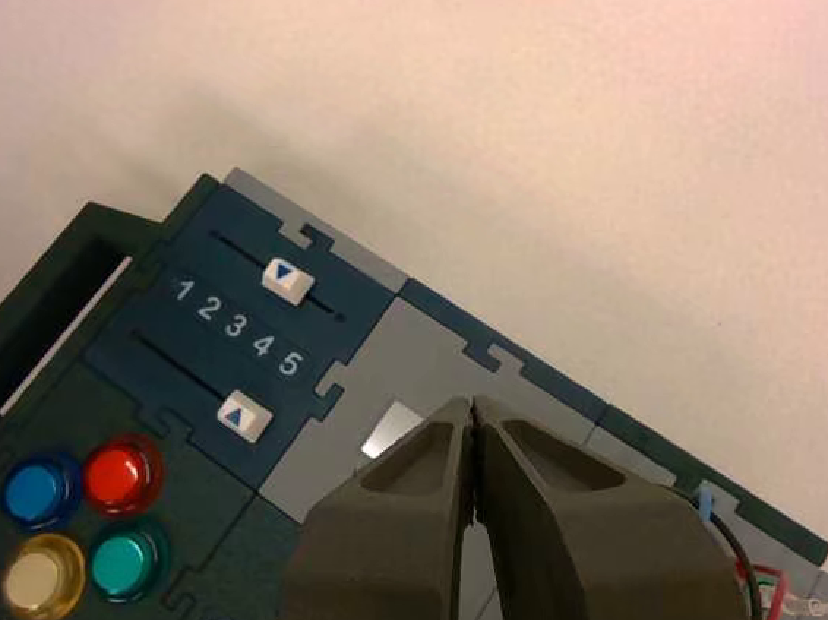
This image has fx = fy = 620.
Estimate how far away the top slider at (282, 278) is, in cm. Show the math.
Physical span ≈ 1.9 cm
Edge pixels: (266, 268), (306, 293)
Apparent span = √((306 − 266)² + (293 − 268)²) = 47 px
Depth = focal length × physical span / apparent span = 620 × 1.9 / 47 = 25.1 cm
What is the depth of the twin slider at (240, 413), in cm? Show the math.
Physical span ≈ 1.9 cm
Edge pixels: (223, 402), (264, 430)
Apparent span = √((264 − 223)² + (430 − 402)²) = 50 px
Depth = focal length × physical span / apparent span = 620 × 1.9 / 50 = 23.6 cm
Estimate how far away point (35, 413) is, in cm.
26.0
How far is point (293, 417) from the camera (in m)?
0.255
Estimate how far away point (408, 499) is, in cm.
8.6
